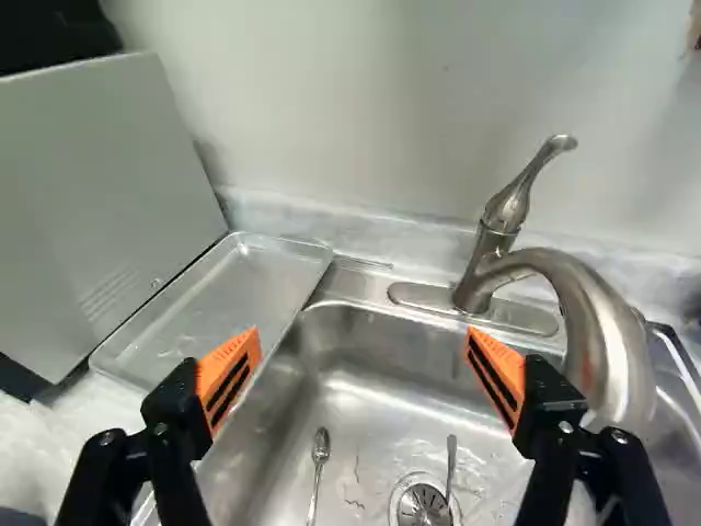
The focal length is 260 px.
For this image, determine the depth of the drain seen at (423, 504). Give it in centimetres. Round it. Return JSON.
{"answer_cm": 42}
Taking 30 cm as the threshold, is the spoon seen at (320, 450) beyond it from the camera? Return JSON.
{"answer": true}
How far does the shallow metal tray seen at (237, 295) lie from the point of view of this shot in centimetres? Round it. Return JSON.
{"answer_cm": 45}
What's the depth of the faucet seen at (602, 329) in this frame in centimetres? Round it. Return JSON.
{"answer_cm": 17}
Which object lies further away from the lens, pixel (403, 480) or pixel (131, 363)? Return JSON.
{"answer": "pixel (403, 480)"}
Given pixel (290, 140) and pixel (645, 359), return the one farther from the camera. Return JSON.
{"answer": "pixel (290, 140)"}
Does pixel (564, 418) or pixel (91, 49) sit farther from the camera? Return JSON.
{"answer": "pixel (91, 49)"}
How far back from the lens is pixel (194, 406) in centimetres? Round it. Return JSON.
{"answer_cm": 11}
